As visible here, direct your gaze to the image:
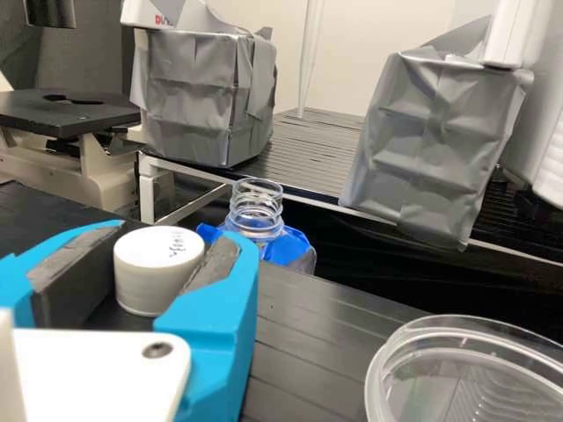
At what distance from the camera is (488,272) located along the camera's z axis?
53.2 cm

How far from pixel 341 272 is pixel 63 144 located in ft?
1.240

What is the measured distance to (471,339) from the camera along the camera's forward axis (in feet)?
0.522

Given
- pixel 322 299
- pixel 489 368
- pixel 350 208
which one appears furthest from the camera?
pixel 350 208

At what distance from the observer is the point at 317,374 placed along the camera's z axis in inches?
5.89

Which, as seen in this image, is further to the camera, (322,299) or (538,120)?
(538,120)

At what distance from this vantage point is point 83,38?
98.3 centimetres

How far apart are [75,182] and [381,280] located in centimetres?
38.5

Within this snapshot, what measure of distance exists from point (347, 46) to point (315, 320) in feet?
2.436

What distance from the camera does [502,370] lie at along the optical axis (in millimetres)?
158

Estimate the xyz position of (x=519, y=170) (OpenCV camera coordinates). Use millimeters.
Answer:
(170, -30, 277)

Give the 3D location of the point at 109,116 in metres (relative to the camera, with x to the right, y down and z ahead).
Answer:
(-0.176, -0.098, 0.398)

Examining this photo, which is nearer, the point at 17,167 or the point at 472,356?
the point at 472,356

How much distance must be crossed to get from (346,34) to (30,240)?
74.1 cm

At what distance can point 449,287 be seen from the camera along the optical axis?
0.511 meters

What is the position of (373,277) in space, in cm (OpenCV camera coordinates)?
(12.3, 8.7, 51.0)

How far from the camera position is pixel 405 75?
0.249m

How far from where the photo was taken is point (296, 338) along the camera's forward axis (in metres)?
0.166

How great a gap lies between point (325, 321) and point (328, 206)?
165 millimetres

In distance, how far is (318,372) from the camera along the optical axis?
15.1 cm

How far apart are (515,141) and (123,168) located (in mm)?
380

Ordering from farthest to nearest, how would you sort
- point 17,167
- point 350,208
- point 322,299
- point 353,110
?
point 353,110 → point 17,167 → point 350,208 → point 322,299

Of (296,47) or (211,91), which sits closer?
(211,91)
